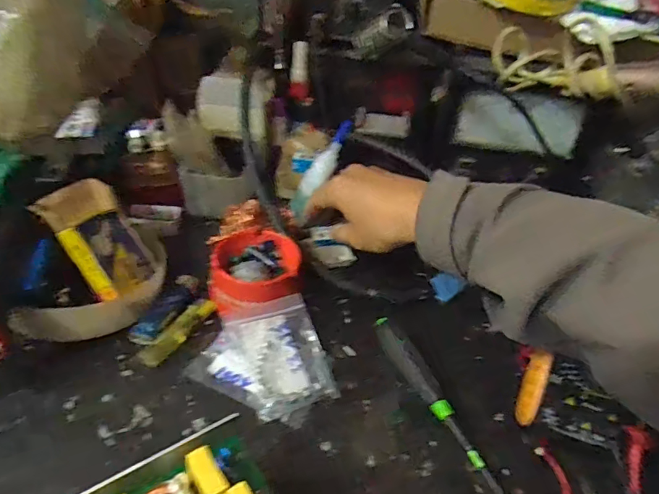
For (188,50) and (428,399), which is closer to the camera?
(428,399)

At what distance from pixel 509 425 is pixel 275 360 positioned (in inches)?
7.43

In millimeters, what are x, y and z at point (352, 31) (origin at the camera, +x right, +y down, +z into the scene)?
(29, -282, 610)

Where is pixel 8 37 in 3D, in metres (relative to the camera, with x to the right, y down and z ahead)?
(-0.286, -0.187, 0.417)

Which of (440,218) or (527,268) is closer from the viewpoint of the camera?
(527,268)

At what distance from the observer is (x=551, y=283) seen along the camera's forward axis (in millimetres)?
263

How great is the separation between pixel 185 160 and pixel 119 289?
0.564 feet

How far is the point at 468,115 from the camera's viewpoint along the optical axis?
519 millimetres

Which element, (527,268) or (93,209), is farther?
(93,209)

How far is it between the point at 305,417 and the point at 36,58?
41.5 centimetres

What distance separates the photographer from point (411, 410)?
0.360 metres

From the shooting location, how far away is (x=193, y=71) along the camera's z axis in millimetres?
608

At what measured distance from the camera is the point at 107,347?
1.269 ft

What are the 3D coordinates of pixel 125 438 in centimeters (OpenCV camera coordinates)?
(-14.2, 13.4, 32.7)

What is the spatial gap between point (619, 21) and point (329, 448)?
477mm

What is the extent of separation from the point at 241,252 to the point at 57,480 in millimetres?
222

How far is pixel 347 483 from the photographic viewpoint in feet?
1.047

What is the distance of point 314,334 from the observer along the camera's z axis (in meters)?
0.395

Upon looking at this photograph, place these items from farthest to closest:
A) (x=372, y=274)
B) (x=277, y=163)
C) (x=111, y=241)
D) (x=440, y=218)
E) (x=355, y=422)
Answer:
(x=277, y=163), (x=372, y=274), (x=111, y=241), (x=355, y=422), (x=440, y=218)

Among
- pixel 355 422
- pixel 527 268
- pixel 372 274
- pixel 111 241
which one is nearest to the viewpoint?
pixel 527 268

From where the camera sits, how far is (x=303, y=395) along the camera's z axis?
35.0 centimetres

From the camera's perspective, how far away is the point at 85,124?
47.2cm

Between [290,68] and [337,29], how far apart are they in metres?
0.087
